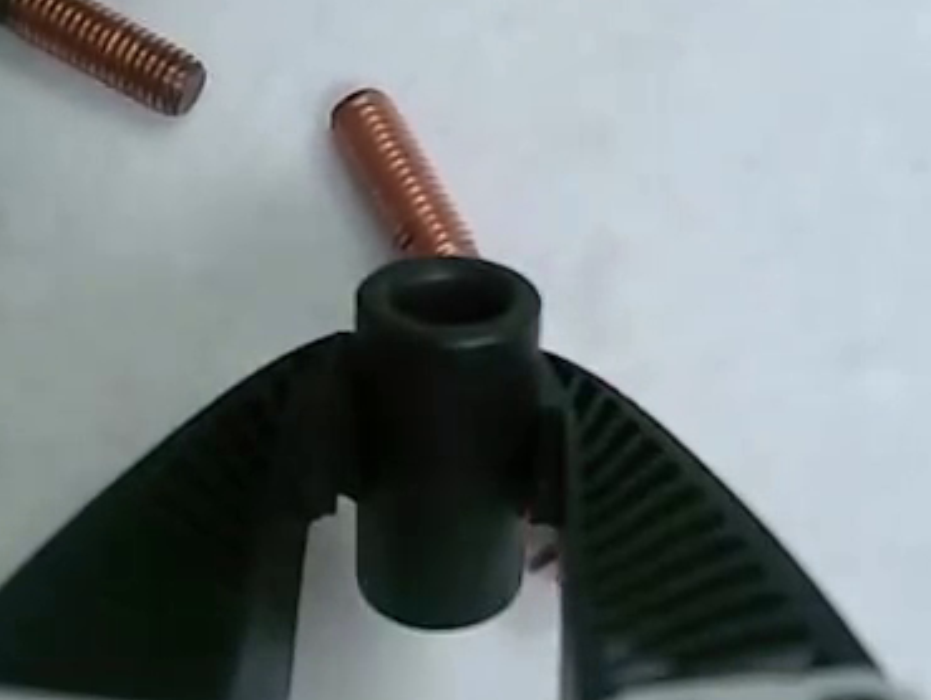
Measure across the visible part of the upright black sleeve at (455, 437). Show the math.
Real span ≈ 4.1 cm
Edge pixels: (451, 628), (459, 258)
Apparent span = √((459 - 451)² + (628 - 258)²) = 370 px
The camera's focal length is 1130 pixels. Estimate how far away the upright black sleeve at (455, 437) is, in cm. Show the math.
Depth = focal length × real span / apparent span = 1130 × 4.1 / 370 = 12.5 cm
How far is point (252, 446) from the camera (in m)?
0.11
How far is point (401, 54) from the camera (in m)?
0.17
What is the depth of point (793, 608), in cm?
8.9
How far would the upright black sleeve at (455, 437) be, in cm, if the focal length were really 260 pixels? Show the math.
Depth = focal length × real span / apparent span = 260 × 4.1 / 370 = 2.9 cm
